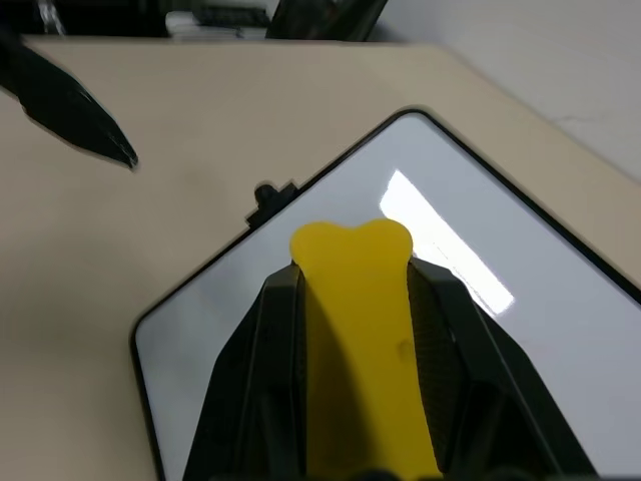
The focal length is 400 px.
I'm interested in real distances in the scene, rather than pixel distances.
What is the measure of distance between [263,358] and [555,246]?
4.96 inches

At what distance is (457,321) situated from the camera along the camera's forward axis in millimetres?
71

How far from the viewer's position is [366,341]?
0.094 m

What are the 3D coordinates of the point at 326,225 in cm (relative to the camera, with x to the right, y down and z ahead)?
(0.3, -0.4, 10.3)

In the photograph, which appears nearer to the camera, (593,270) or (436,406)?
(436,406)

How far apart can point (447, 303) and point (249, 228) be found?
0.482ft

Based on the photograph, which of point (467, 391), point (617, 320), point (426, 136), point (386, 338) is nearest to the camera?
point (467, 391)

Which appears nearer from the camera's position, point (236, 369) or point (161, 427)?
point (236, 369)

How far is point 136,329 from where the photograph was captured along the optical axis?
214mm

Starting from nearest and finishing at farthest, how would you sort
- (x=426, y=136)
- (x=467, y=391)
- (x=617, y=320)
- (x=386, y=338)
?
(x=467, y=391)
(x=386, y=338)
(x=617, y=320)
(x=426, y=136)

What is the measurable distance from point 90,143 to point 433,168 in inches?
5.59

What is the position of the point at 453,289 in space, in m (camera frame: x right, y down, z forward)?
(0.028, 0.010, 0.079)

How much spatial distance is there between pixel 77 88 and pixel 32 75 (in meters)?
0.014

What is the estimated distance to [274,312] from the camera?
0.076m

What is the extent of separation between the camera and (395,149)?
18.6cm

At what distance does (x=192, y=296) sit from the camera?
20.7cm

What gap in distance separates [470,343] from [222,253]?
162 millimetres

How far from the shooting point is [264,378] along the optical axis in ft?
0.209

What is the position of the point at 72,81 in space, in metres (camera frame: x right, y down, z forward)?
(-0.094, -0.061, 0.151)

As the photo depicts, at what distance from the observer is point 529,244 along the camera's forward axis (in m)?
0.148

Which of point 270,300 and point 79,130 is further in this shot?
point 79,130

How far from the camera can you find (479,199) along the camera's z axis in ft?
0.529

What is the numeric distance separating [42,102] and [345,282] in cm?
13.6
